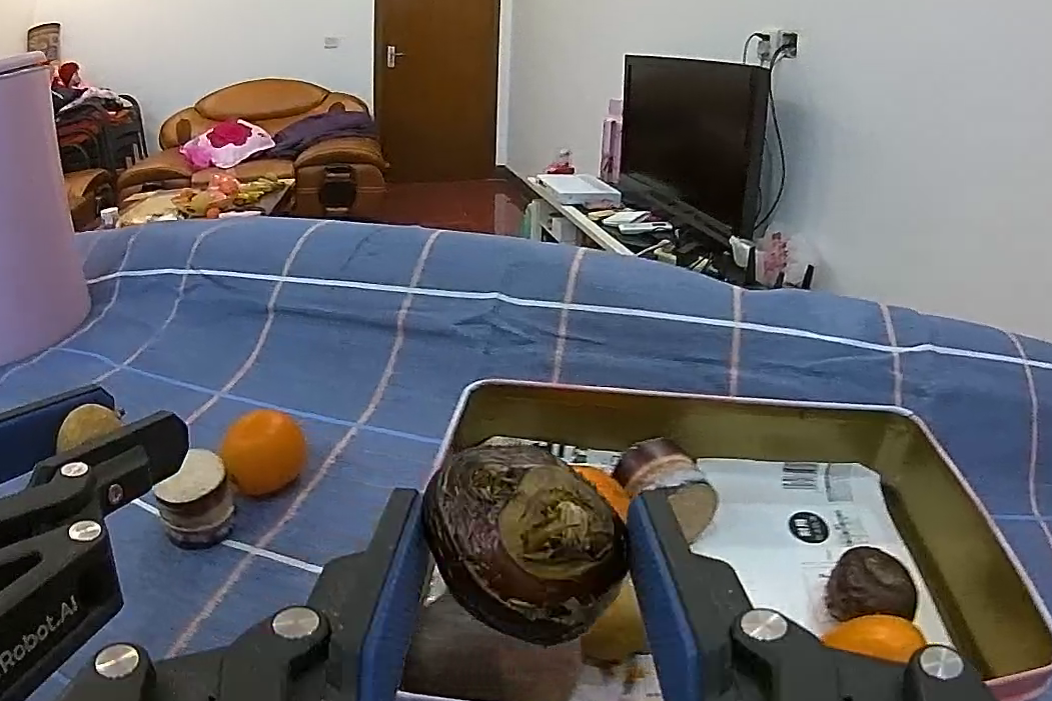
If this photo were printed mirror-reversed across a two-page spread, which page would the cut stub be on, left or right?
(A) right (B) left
A
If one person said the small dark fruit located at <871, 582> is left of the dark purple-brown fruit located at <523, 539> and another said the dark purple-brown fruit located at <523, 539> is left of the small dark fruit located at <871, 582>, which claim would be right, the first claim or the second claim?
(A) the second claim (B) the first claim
A
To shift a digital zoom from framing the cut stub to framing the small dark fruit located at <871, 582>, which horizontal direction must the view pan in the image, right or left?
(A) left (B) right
B
